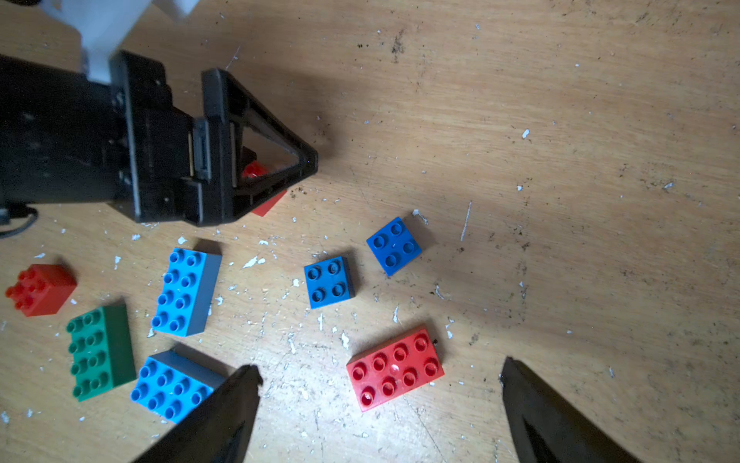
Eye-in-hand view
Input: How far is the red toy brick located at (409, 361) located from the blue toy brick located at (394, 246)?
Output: ~3.0 in
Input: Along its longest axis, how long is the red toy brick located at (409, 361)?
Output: ~2.4 in
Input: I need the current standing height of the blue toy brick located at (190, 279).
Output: ~0.9 in
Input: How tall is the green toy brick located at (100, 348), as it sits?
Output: ~0.9 in
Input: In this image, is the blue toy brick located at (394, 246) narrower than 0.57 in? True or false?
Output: false
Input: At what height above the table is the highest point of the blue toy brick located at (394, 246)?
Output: ~0.9 in
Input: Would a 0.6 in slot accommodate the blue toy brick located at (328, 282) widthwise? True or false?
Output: false
